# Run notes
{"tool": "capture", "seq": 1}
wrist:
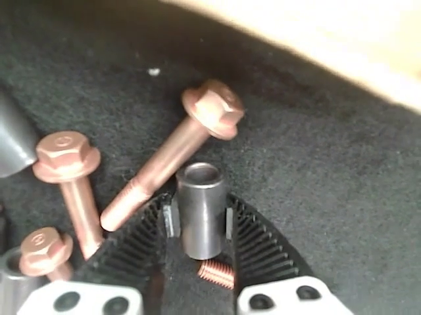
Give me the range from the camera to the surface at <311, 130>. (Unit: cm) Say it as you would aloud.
Twelve centimetres.
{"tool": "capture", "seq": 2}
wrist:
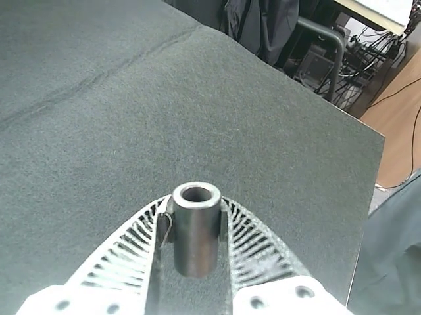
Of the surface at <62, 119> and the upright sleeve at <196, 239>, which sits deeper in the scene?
The surface at <62, 119>.
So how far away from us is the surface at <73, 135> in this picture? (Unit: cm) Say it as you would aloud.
Twenty-seven centimetres.
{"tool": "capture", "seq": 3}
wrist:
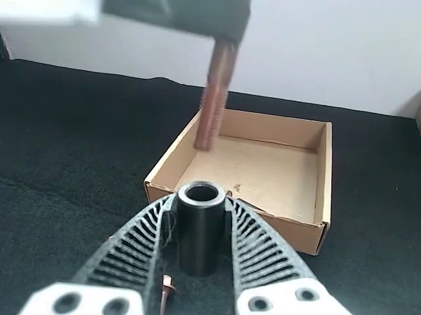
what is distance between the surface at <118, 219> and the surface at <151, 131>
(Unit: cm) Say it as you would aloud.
Sixteen centimetres.
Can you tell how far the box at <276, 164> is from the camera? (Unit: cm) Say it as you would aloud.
Thirty-four centimetres.
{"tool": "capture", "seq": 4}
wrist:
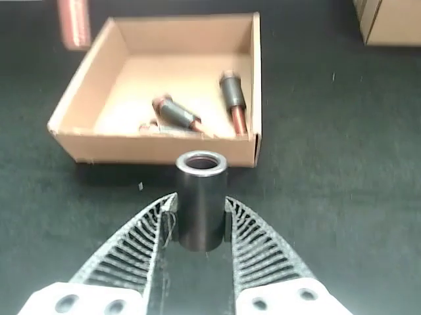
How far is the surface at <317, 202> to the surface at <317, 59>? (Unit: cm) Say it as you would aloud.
Seventeen centimetres.
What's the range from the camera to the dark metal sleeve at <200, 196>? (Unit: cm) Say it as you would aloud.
Eleven centimetres.
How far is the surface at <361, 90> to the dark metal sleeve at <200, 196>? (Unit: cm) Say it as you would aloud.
Twenty-five centimetres.
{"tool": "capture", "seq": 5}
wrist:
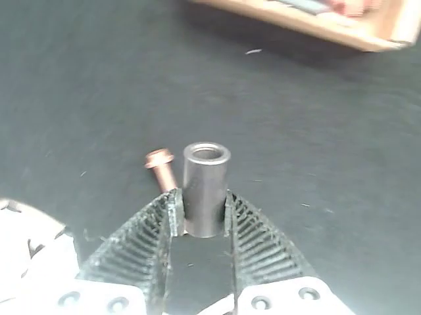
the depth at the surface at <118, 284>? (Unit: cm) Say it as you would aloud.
Eight centimetres.
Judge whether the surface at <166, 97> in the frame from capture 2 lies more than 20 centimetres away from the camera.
Yes.
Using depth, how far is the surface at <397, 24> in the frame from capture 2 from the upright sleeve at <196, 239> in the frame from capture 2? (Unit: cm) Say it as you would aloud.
One hundred twenty-five centimetres.
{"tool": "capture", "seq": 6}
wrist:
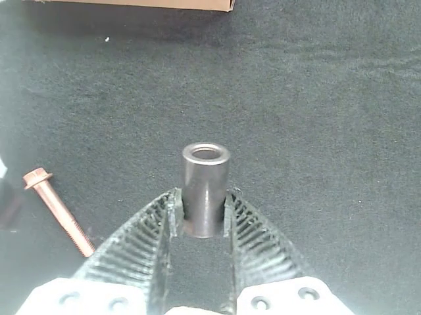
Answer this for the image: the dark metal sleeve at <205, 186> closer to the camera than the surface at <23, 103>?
Yes.
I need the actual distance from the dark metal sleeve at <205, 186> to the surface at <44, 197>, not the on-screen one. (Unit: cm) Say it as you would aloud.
Sixteen centimetres.
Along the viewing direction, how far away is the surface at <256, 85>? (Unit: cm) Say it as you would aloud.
Twenty-three centimetres.
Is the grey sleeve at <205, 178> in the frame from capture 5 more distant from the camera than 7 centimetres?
Yes.
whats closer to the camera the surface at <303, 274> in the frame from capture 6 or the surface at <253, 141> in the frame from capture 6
The surface at <303, 274> in the frame from capture 6.
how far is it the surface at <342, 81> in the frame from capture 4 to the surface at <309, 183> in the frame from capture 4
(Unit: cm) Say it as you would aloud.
Twelve centimetres.
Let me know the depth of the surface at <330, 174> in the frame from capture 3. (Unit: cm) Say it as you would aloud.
Twenty-seven centimetres.
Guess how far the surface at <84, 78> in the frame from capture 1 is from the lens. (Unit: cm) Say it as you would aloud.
Eleven centimetres.
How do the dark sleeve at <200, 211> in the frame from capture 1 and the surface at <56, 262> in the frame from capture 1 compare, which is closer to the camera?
The dark sleeve at <200, 211> in the frame from capture 1.
